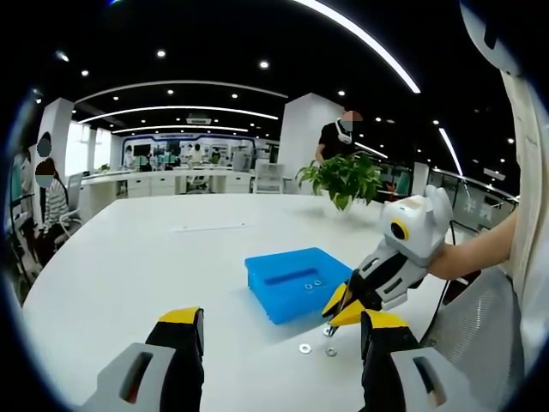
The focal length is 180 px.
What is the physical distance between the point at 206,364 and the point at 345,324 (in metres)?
0.17

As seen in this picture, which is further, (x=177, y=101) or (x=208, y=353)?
(x=177, y=101)

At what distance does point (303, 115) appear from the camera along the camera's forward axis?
3.02 m

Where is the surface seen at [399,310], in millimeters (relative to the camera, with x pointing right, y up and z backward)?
(223, -167, -271)

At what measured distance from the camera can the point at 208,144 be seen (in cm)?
475.1

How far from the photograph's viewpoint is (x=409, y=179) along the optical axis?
1.65 metres

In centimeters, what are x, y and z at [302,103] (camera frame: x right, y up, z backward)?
(35.4, 240.2, -301.2)

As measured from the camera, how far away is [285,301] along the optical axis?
22.3cm

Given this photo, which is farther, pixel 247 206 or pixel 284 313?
pixel 247 206

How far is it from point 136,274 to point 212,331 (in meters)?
0.21

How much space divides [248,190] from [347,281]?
2737mm

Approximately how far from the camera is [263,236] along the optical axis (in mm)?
544

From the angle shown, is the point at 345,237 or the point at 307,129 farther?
the point at 307,129

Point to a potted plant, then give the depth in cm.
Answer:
[343,180], 69.0 cm

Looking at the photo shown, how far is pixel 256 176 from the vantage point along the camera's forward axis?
2.98m

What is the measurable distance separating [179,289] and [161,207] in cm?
60.5

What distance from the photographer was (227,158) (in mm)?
5010

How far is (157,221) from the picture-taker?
1.753 feet
